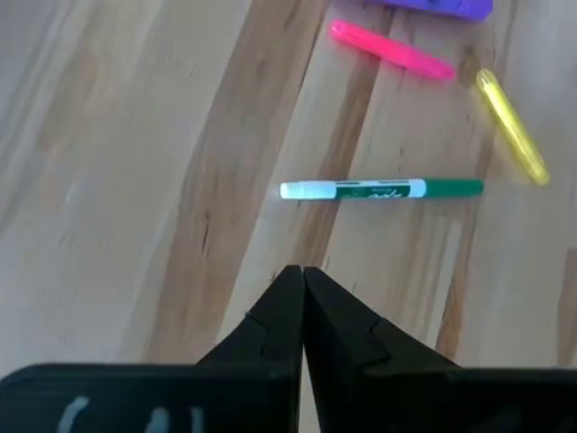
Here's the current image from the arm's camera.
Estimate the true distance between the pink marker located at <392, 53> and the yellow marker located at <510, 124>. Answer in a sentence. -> From the pink marker located at <392, 53> to the yellow marker located at <510, 124> it is 9.8 centimetres.
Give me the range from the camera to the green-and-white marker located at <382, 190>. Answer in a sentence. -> The green-and-white marker located at <382, 190> has a depth from the camera of 22.8 centimetres.
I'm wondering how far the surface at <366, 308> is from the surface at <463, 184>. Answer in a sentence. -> The surface at <463, 184> and the surface at <366, 308> sit about 20.0 centimetres from each other.
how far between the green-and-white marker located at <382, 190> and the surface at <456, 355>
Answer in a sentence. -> The estimated distance from the surface at <456, 355> to the green-and-white marker located at <382, 190> is 11.4 centimetres.
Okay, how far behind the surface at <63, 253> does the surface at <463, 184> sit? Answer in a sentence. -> Measured from the camera, the surface at <463, 184> sits behind the surface at <63, 253> by 7.7 centimetres.
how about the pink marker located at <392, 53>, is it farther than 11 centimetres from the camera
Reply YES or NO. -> YES
